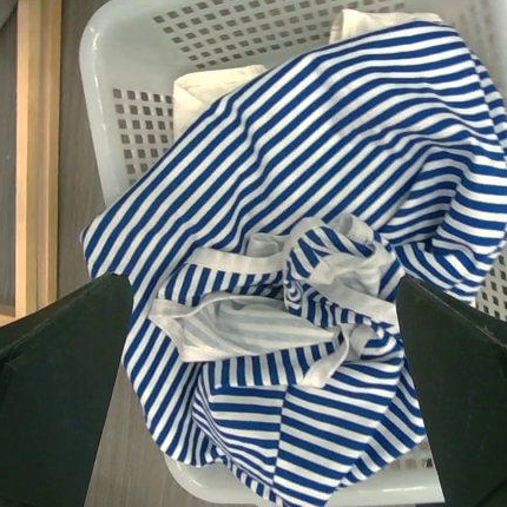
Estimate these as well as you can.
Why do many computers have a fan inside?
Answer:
The fan moves air over the hot parts to keep them from overheating.
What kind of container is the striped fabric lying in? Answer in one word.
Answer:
Basket
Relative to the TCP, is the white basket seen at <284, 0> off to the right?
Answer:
Yes
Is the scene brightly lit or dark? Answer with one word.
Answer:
Bright
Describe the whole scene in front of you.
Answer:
A crumpled blue and white striped piece of fabric lies in a pale plastic basket with small holes, with some cream-coloured cloth showing beneath it. The basket stands on a grey-brown surface, with a strip of light wood at the left. Your two dark gripper fingers are visible at the left and right edges.
